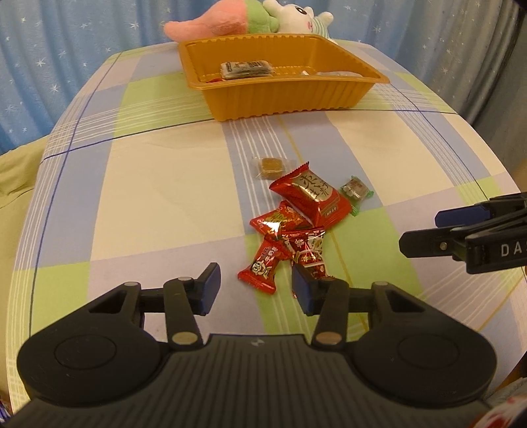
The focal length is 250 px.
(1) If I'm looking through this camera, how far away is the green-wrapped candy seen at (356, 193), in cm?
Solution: Depth: 22.5 centimeters.
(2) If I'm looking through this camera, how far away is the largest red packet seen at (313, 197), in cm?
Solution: Depth: 20.1 centimeters.
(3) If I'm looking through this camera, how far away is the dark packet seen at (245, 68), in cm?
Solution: Depth: 34.9 centimeters.
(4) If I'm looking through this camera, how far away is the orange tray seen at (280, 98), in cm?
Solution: Depth: 28.1 centimeters.
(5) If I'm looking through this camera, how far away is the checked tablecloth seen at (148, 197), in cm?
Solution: Depth: 22.9 centimeters.
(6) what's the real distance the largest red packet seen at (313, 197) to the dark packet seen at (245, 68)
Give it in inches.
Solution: 10.6 inches or so.
